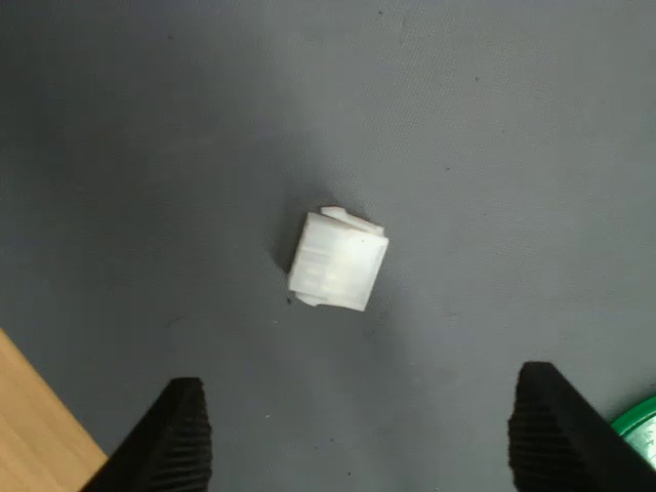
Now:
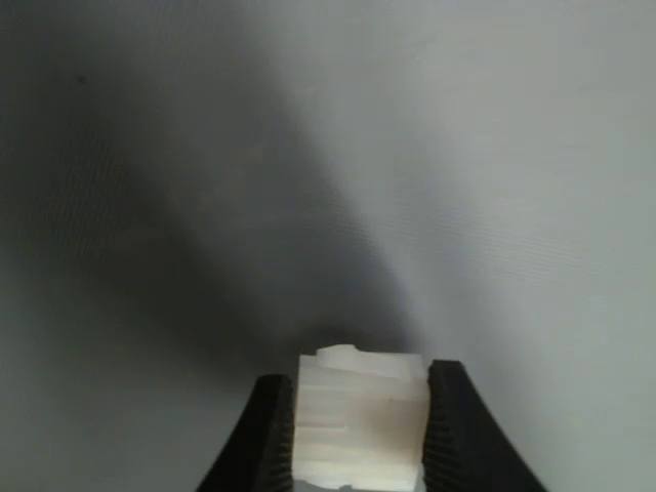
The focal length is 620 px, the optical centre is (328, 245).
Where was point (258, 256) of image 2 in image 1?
[294, 169]
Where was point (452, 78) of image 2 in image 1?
[422, 43]
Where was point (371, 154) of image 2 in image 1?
[370, 95]
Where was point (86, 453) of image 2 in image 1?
[170, 318]
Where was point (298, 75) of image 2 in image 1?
[322, 42]
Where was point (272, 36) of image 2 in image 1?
[305, 16]
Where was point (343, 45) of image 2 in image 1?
[351, 22]
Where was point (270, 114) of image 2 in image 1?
[303, 68]
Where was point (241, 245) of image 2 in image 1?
[282, 161]
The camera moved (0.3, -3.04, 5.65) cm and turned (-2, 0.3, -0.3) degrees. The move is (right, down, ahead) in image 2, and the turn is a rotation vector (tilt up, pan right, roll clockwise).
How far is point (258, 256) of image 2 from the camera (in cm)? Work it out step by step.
Match in image 1: (294, 169)
Lens distortion: small
With the camera's turn undone = (294, 169) rotated by (2, -0.3, 0.3) degrees = (291, 147)
Disparity in y = 147 − 256 = -109 px
Pixels from centre = 147 − 245 = -98 px
Depth = (focal length × move down − pixels from centre × move ahead) ÷ disparity = (620 × (-3.04) − (-98) × 5.65) ÷ (-109) = (-1884.8 − (-553.7)) ÷ (-109) = -1331.1 ÷ (-109) = 12.2 cm
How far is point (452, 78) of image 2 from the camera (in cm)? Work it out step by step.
Match in image 1: (422, 43)
Lens distortion: small
With the camera's turn undone = (422, 43) rotated by (2, -0.3, 0.3) degrees = (421, 19)
Disparity in y = 19 − 78 = -59 px
Pixels from centre = 19 − 245 = -226 px
Depth = (focal length × move down − pixels from centre × move ahead) ÷ disparity = (620 × (-3.04) − (-226) × 5.65) ÷ (-59) = (-1884.8 − (-1276.9)) ÷ (-59) = -607.9 ÷ (-59) = 10.3 cm
